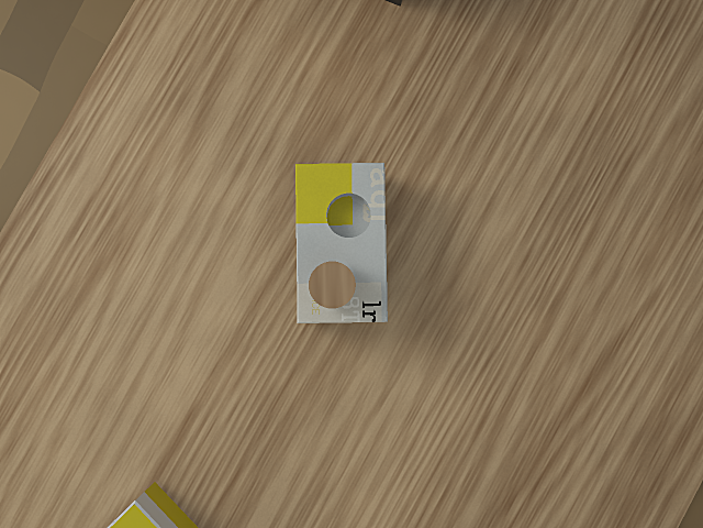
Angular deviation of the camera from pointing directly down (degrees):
3°
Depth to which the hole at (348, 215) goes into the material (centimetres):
0.8 cm
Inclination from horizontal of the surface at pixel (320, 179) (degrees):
0°
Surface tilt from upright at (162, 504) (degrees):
0°
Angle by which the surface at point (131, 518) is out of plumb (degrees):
90°
